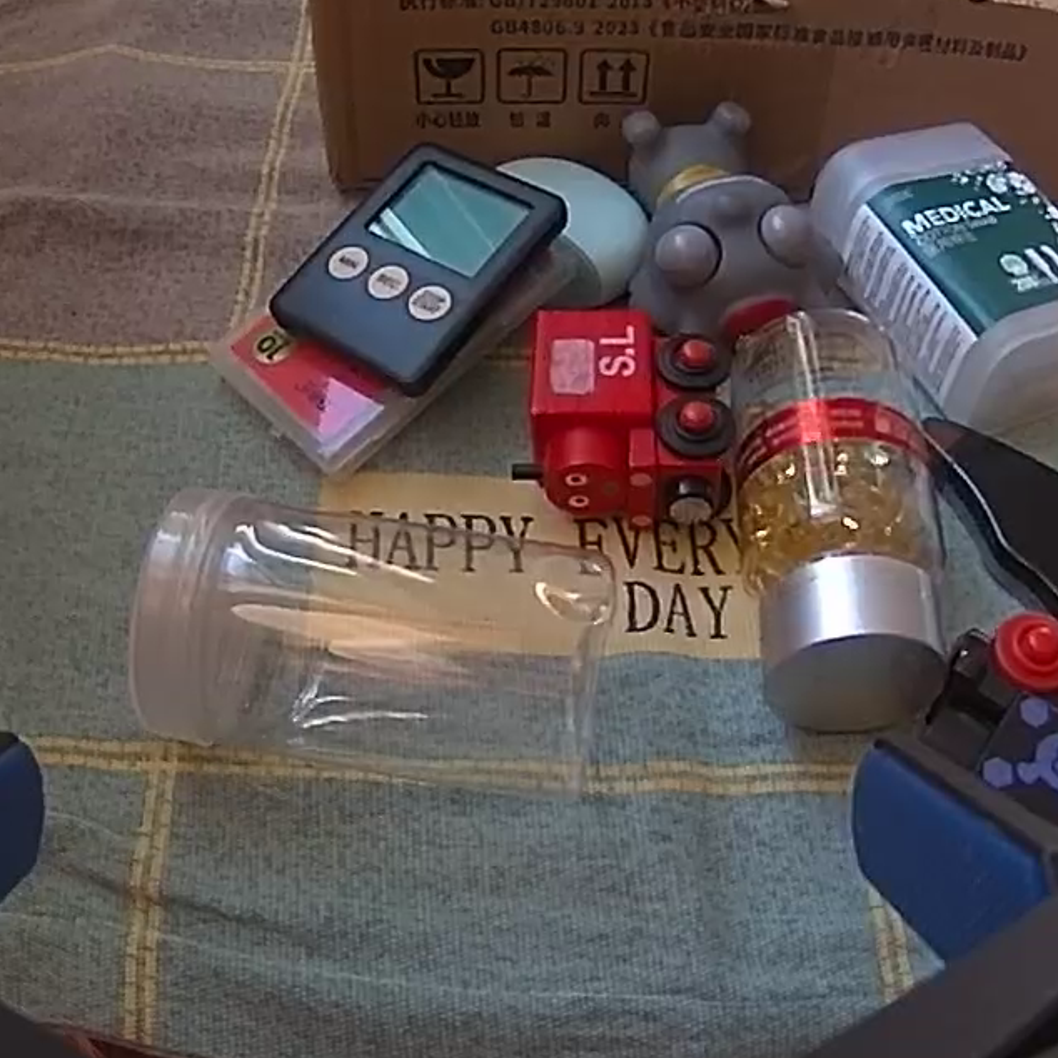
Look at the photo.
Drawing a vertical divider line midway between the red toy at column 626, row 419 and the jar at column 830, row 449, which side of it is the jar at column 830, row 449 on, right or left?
right

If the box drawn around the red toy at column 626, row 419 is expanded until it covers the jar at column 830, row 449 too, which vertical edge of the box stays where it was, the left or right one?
left

